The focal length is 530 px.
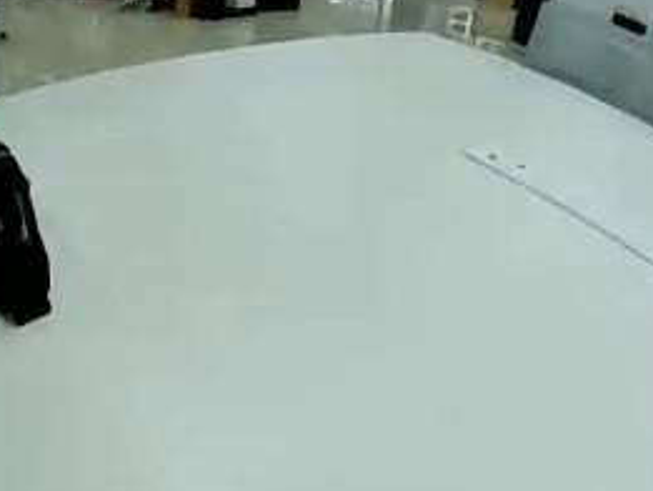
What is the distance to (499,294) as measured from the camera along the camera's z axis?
0.359m

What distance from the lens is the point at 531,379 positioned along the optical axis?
11.61 inches

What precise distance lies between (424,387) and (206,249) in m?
0.170

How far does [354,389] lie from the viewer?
0.882ft

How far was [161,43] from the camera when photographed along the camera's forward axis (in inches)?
139.35

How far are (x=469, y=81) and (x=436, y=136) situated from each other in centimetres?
31.2

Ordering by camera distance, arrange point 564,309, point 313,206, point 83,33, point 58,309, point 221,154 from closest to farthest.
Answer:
point 58,309 → point 564,309 → point 313,206 → point 221,154 → point 83,33

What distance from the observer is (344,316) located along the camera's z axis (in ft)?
1.033

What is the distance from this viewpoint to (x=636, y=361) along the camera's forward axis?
321mm

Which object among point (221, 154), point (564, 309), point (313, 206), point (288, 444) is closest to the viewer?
point (288, 444)

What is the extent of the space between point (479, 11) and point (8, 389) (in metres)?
5.954

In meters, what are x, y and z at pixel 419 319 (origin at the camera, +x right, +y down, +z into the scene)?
(0.058, 0.045, 0.323)

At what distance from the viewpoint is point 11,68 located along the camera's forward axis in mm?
2955

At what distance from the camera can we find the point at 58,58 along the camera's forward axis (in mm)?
3146

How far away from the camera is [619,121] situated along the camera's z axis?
84.7 centimetres

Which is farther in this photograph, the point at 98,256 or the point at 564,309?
the point at 564,309

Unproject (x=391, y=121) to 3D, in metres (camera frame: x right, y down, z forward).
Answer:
(0.079, -0.144, 0.608)

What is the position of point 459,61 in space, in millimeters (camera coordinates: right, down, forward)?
(266, -351, 959)

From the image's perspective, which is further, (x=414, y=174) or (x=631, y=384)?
(x=414, y=174)

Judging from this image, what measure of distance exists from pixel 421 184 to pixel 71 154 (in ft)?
1.064

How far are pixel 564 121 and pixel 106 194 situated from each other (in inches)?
26.43

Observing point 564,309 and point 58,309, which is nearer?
point 58,309

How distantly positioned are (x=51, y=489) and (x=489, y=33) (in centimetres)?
557.0
